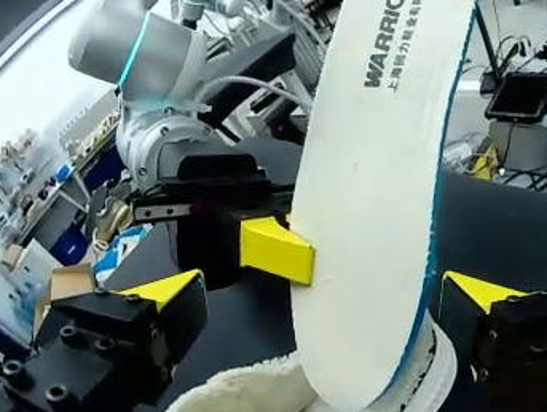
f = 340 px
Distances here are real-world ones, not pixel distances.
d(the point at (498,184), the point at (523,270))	9.2 cm.
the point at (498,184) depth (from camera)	24.9 cm.
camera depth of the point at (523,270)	19.0 cm.
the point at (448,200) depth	27.7 cm.
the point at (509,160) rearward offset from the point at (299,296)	72.2 cm.
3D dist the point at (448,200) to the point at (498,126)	80.3 cm.
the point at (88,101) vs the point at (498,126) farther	The point at (88,101).
